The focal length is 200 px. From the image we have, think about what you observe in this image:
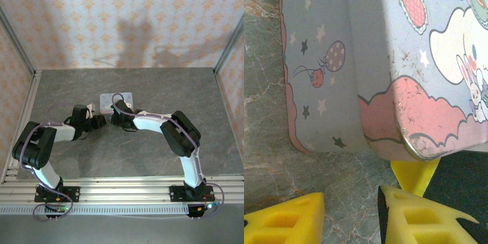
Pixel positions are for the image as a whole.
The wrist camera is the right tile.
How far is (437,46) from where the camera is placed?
0.076 meters

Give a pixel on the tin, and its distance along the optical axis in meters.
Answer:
[412,76], 0.063 meters

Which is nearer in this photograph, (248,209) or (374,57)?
(374,57)

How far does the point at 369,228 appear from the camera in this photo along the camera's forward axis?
0.141 m

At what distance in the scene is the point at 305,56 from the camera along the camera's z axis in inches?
3.58

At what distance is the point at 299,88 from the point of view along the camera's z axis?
94mm

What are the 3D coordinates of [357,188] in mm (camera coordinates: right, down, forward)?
(-6, 46, 138)

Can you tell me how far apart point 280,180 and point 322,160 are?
0.090ft

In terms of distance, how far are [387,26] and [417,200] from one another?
0.060 m

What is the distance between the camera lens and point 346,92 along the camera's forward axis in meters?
0.072

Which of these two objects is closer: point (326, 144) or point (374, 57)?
point (374, 57)

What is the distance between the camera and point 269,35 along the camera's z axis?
0.105 meters

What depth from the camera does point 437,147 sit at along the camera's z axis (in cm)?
6.9

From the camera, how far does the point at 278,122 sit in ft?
0.341

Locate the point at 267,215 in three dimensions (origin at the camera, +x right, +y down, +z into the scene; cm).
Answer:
(-3.3, 3.1, 6.4)

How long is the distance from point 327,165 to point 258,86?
6.0 cm

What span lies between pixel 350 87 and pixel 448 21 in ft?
0.168
